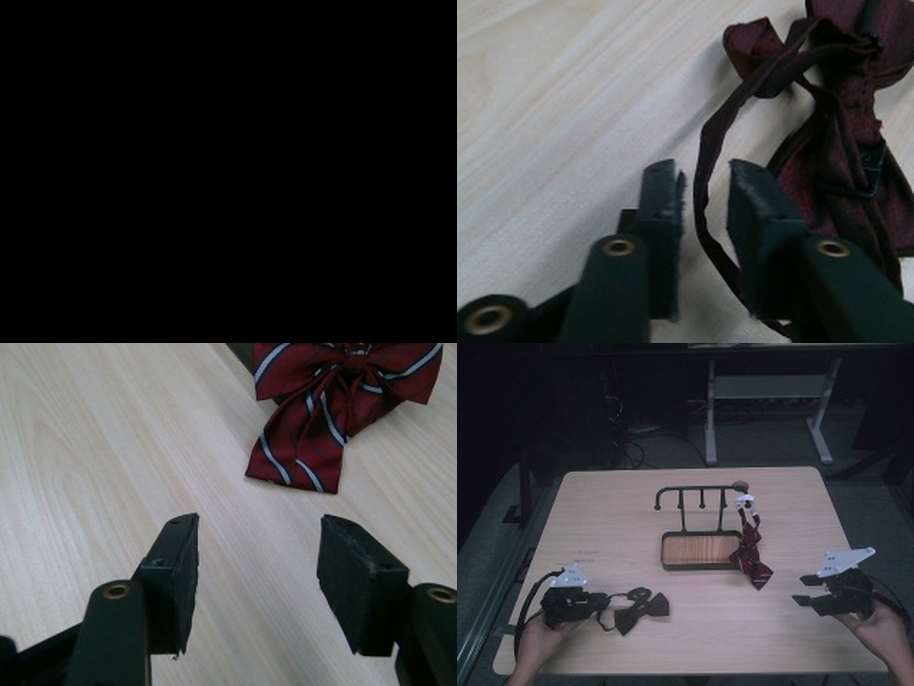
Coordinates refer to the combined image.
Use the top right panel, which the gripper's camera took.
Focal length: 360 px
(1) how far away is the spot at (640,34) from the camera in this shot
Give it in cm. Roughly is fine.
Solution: 16 cm
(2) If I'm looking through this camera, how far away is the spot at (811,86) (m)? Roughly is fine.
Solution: 0.14 m
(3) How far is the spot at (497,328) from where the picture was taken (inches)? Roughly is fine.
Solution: 2 in
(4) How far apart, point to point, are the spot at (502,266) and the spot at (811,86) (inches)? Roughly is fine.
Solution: 5 in
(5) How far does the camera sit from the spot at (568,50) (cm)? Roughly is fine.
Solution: 15 cm
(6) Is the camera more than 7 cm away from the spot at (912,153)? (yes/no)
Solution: yes
